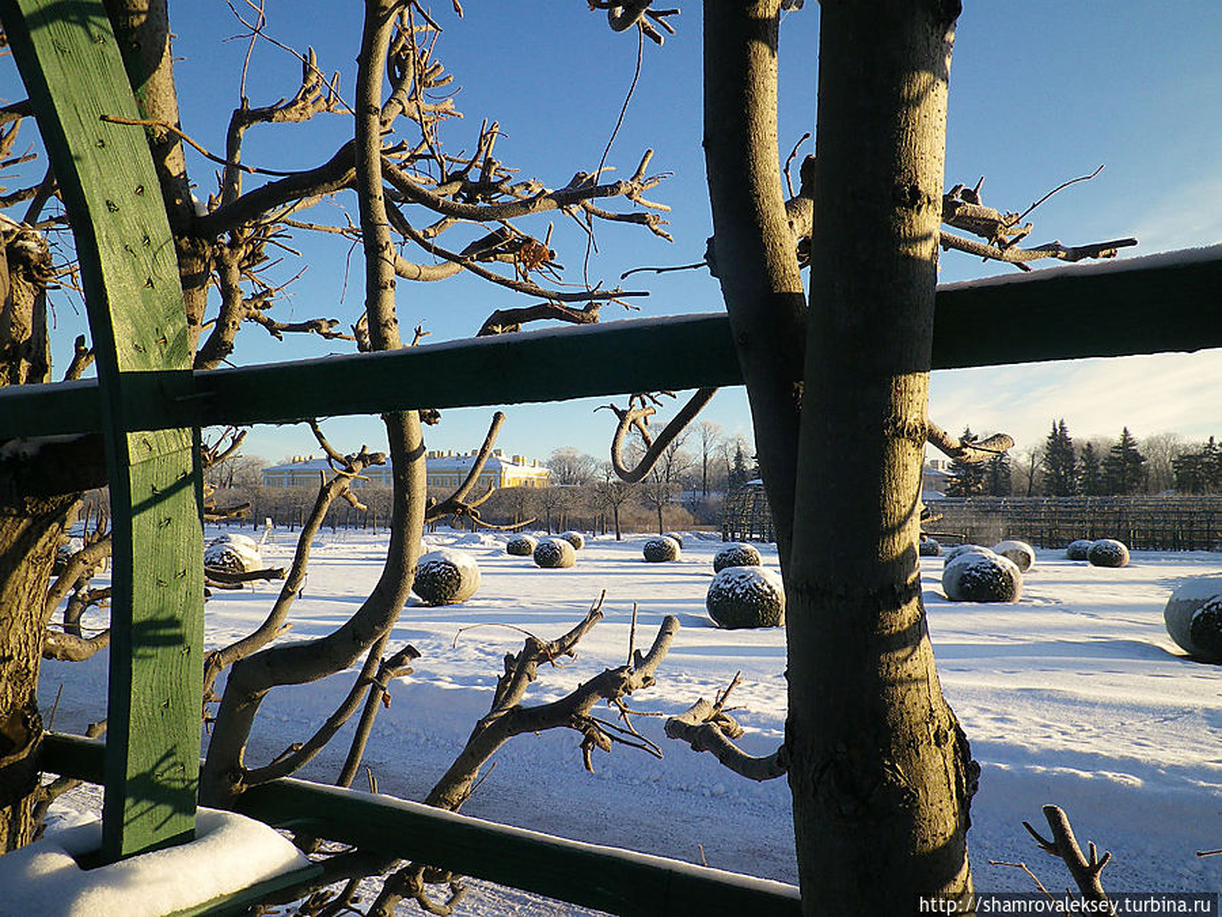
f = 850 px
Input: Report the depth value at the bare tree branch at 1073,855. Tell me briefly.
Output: I'd say 1.6 metres.
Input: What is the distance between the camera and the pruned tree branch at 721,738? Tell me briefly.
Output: 1.9 metres.
